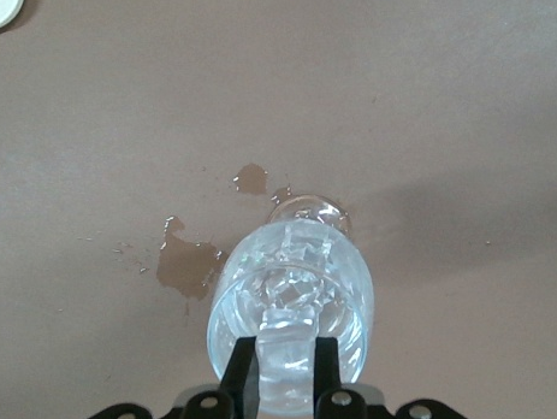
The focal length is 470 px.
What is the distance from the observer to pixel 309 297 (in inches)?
7.13

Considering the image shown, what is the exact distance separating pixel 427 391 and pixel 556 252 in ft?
0.518

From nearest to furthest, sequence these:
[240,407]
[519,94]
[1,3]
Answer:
[240,407] < [519,94] < [1,3]

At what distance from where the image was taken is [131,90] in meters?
0.376

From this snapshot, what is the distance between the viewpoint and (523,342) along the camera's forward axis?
0.374 metres

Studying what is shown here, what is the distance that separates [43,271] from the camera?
1.344 ft

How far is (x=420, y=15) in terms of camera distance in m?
0.342

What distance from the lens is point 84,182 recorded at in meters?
0.393

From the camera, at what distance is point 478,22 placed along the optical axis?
1.109ft

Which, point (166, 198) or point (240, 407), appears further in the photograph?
point (166, 198)

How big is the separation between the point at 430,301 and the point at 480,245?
62 millimetres

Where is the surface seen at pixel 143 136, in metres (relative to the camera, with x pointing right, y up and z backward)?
(-0.107, 0.059, -0.381)

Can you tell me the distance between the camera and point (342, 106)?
0.360m

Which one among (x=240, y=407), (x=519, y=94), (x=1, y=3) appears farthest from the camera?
(x=1, y=3)

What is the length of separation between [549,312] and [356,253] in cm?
26.5

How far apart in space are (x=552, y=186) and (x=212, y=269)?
283 millimetres

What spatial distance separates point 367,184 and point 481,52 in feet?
0.441

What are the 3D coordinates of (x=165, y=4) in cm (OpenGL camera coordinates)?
(-8.7, 15.9, -36.3)

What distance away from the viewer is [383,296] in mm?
381

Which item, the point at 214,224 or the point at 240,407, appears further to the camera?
the point at 214,224

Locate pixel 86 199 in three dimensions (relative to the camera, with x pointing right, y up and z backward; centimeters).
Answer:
(-15.7, 0.9, -39.5)

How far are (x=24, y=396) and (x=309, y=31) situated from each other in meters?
0.397
